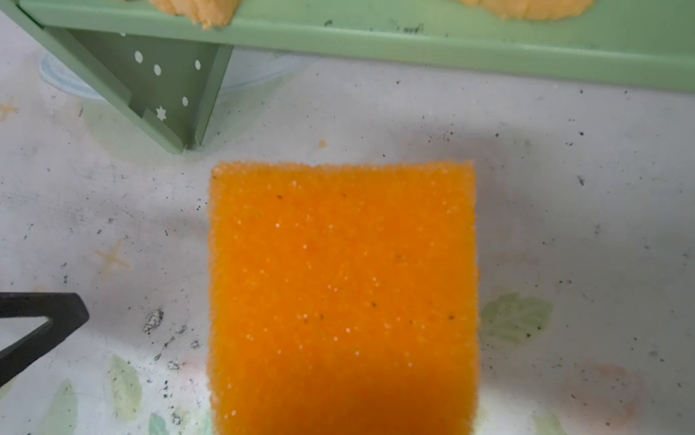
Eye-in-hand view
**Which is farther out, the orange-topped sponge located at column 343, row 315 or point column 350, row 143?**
point column 350, row 143

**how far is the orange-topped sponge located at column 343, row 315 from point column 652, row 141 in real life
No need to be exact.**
10 in

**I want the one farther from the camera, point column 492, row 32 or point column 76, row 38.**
point column 76, row 38

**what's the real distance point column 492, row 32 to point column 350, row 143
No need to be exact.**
6 in

